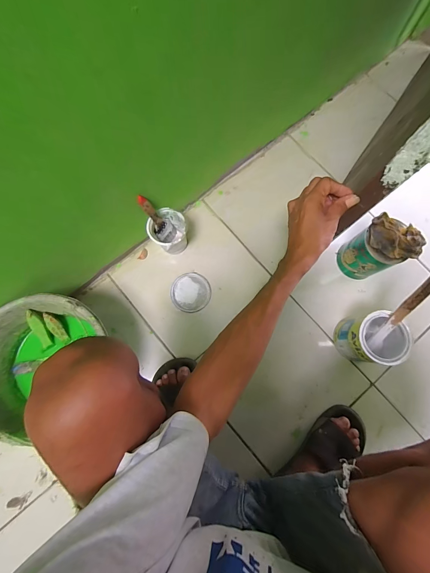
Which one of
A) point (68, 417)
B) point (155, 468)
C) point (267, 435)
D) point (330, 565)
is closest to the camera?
point (68, 417)

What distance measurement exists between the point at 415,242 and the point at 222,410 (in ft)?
1.616

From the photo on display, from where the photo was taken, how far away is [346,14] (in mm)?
684

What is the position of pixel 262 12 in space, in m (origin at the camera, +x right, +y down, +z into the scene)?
(0.106, -0.614, 0.625)

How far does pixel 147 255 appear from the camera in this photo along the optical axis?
2.295 ft

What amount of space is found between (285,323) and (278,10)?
0.729m

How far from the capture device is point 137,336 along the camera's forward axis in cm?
65.9

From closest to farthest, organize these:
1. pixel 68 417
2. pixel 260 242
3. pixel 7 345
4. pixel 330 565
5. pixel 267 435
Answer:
pixel 68 417 → pixel 330 565 → pixel 7 345 → pixel 267 435 → pixel 260 242

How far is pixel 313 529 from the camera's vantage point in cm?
35.6

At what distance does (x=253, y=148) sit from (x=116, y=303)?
1.773 feet

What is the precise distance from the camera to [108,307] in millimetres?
667

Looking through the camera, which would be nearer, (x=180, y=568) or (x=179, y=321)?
(x=180, y=568)

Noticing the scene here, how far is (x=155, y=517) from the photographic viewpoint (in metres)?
0.228

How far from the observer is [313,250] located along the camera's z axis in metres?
0.385

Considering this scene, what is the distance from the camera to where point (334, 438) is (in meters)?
0.565

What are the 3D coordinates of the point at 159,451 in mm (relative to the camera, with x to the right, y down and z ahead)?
(-52, 154, 261)

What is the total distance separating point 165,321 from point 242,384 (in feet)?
1.146

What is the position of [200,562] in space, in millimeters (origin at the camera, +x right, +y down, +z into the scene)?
(-14, 254, 257)

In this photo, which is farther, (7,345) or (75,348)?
(7,345)

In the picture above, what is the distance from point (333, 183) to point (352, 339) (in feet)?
1.097

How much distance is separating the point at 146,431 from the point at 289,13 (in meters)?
0.902

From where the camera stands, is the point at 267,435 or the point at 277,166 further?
the point at 277,166

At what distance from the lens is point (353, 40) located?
73.9cm
